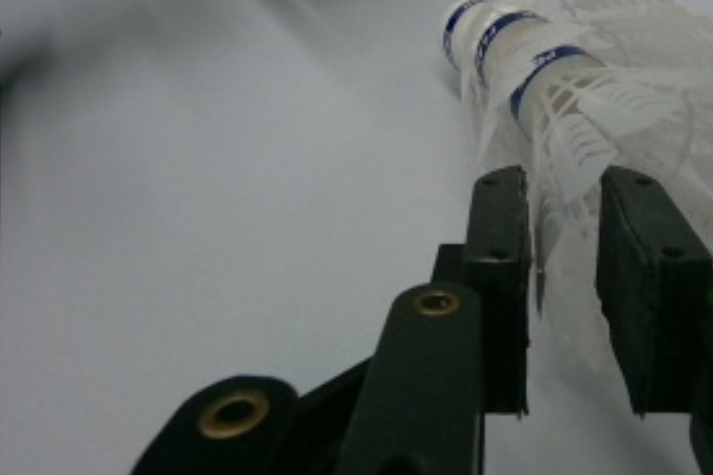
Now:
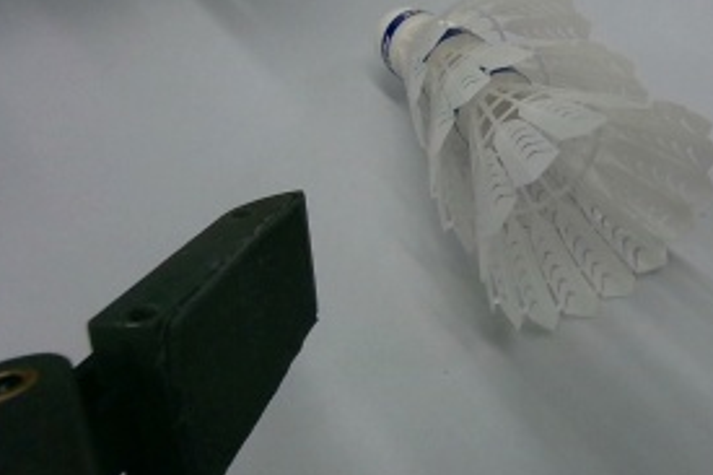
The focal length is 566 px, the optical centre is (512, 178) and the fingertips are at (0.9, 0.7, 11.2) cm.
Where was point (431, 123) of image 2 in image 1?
[481, 126]
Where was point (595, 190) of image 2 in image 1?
[693, 190]
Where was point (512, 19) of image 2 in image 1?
out of view
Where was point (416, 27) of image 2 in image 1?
[474, 17]
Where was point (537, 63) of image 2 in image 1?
[614, 41]
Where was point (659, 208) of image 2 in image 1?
out of view
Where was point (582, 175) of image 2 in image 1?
[675, 172]
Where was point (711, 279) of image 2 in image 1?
out of view
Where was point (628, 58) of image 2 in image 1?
out of view
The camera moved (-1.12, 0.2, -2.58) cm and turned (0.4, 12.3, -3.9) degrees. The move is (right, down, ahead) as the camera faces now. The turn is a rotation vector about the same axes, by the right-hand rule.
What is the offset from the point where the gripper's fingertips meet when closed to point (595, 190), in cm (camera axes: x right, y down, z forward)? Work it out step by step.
In image 1: (693, 190)
Lens distortion: small
Corrected for the turn = (693, 190) rotated by (-0.4, -12.3, 3.9) degrees = (565, 201)
Disparity in x = 565 - 595 = -30 px
Pixels from centre = 565 - 512 = 53 px
Depth = (focal length × move right - pixels from centre × move ahead) / disparity = (566 × (-1.12) - 53 × (-2.58)) / (-30) = (-633.92 - (-136.74)) / (-30) = -497.18 / (-30) = 16.6 cm
Right of the camera = (x - centre x) × depth / focal length = (595 - 512) × 16.6 / 566 = 2.4 cm
Down from the camera = (y - centre y) × depth / focal length = (190 - 178) × 16.6 / 566 = 0.4 cm
From the fingertips = (right, down, depth) - fingertips = (2.4, 0.4, 16.6) - (0.9, 0.7, 11.2) = (1.5, -0.3, 5.4) cm
Between the fingers? no
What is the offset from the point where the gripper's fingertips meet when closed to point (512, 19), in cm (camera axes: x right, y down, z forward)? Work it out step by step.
In image 1: out of view, so can't triangulate
Estimated depth ≈ 16.7 cm
Right of the camera = (x - centre x) × depth / focal length = (512 - 512) × 16.7 / 566 = 0.0 cm
Down from the camera = (y - centre y) × depth / focal length = (19 - 178) × 16.7 / 566 = -4.7 cm
From the fingertips = (right, down, depth) - fingertips = (0.0, -4.7, 16.7) - (0.9, 0.7, 11.2) = (-0.9, -5.4, 5.5) cm
Between the fingers? no
